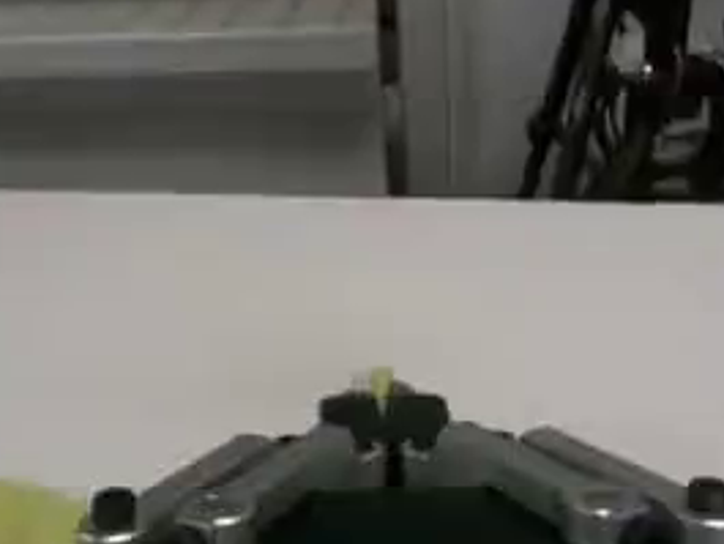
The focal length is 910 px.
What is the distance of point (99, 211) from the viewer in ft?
1.382

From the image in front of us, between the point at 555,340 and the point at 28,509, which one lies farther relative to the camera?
the point at 555,340

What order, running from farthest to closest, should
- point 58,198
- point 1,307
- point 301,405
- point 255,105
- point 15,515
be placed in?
point 255,105 → point 58,198 → point 1,307 → point 301,405 → point 15,515

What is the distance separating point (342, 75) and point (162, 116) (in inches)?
11.02

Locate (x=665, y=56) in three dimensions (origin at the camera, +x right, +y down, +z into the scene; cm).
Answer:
(28.3, -20.1, 83.2)

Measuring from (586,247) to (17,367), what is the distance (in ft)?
0.722

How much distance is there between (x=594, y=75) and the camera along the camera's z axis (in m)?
0.915

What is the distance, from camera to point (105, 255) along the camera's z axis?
38.6cm

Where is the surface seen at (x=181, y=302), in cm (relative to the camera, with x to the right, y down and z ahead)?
(-7.0, 1.1, 35.2)

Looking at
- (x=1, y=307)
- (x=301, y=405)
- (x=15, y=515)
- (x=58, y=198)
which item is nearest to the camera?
(x=15, y=515)

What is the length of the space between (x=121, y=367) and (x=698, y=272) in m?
0.214

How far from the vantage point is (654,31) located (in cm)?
82.3

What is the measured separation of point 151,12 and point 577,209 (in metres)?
0.697

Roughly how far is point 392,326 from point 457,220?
3.14 inches

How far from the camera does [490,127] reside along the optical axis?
54.43 inches

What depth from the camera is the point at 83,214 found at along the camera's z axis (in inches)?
16.54

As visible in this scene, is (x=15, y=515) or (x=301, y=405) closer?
(x=15, y=515)

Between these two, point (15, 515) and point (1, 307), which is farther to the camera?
point (1, 307)

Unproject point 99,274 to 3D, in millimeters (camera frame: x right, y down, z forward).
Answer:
(-108, 1, 373)

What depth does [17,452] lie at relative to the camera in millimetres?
285

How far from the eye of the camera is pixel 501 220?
15.17 inches

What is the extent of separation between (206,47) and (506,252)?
1.857 ft

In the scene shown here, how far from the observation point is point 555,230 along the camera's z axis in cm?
37.5
